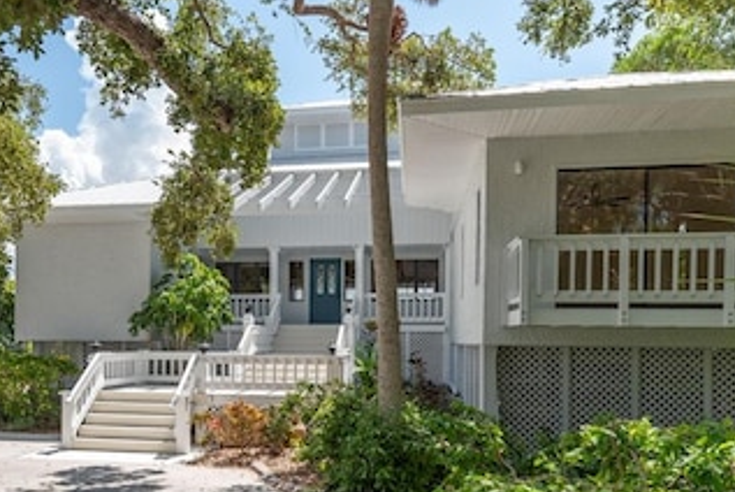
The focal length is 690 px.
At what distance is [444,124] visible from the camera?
32.9ft

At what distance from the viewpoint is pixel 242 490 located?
9.16 m

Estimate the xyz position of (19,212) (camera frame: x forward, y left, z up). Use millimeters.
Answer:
(13979, 7449, 720)

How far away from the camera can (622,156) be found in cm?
1050

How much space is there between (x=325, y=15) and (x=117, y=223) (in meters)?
9.59

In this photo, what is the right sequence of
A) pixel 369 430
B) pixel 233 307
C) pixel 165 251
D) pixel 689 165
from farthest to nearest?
pixel 233 307 > pixel 165 251 > pixel 689 165 > pixel 369 430

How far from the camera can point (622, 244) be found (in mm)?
9338

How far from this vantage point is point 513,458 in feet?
31.8

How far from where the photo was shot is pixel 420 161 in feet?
40.9

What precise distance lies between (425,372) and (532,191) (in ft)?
24.3

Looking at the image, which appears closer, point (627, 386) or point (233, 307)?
point (627, 386)

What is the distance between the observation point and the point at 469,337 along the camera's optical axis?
12.1 m

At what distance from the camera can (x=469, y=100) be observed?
9.19m

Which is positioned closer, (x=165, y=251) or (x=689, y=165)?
(x=689, y=165)

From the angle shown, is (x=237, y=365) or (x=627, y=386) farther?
(x=237, y=365)

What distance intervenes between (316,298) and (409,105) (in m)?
12.0

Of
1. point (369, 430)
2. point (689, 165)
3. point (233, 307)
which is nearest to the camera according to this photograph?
point (369, 430)

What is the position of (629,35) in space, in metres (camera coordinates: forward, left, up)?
(10.75, -3.70, 2.99)

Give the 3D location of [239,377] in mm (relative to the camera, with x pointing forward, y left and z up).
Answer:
(13451, 2584, -2637)

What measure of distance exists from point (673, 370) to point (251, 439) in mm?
6835

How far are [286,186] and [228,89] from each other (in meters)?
12.4

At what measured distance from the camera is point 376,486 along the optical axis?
7.78 metres

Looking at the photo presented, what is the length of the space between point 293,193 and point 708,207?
11644 mm
